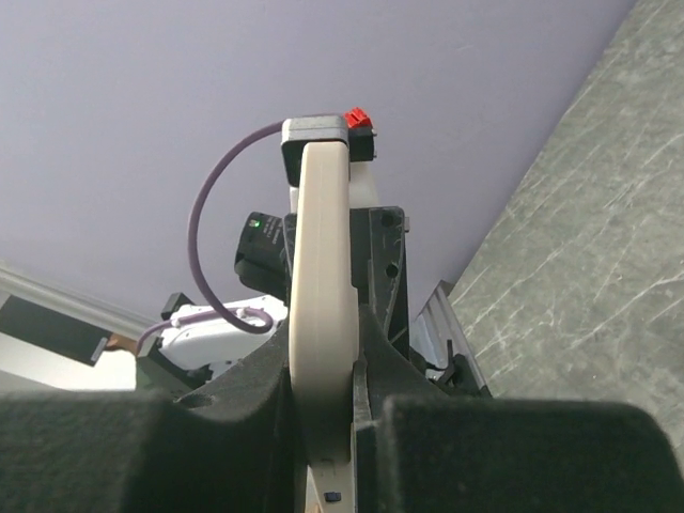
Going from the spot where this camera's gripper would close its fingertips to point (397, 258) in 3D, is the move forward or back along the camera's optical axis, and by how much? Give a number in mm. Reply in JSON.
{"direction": "forward", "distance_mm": 126}

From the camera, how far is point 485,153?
0.733 metres

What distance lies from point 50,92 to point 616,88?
0.796 m

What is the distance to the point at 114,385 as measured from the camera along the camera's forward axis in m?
3.141

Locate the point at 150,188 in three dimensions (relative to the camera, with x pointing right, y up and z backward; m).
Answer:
(-0.310, 0.110, -0.756)

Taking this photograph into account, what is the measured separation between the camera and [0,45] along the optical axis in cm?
67.5

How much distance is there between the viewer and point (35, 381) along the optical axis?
3017 mm

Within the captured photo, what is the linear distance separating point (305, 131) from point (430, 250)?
54.8cm

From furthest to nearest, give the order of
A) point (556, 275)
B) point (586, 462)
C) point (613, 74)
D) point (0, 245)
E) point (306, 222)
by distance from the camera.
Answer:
point (0, 245) > point (613, 74) > point (556, 275) > point (306, 222) > point (586, 462)

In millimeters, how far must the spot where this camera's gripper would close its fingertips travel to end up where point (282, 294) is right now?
260

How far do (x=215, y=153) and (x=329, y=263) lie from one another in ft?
2.239

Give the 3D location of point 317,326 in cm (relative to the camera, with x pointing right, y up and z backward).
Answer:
(-0.5, -1.4, -9.2)

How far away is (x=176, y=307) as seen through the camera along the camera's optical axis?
1.834 ft

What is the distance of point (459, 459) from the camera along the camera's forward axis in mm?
30

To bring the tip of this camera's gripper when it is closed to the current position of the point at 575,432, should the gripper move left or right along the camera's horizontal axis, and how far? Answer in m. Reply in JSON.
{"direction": "right", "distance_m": 0.018}

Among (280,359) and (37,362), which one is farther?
(37,362)

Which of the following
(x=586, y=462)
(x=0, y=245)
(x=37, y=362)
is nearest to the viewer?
(x=586, y=462)

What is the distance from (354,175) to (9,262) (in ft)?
2.526

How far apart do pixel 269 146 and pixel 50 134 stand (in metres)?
0.340

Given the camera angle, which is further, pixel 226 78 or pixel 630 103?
pixel 226 78

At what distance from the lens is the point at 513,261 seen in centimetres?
63.5

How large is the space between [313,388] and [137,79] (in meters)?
0.732

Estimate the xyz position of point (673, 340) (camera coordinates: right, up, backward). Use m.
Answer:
(0.265, -0.067, -0.361)

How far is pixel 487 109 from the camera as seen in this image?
0.707 meters

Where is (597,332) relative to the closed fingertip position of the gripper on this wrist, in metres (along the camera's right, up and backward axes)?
(0.249, -0.056, -0.290)

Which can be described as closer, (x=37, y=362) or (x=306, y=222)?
(x=306, y=222)

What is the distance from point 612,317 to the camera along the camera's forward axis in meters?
0.430
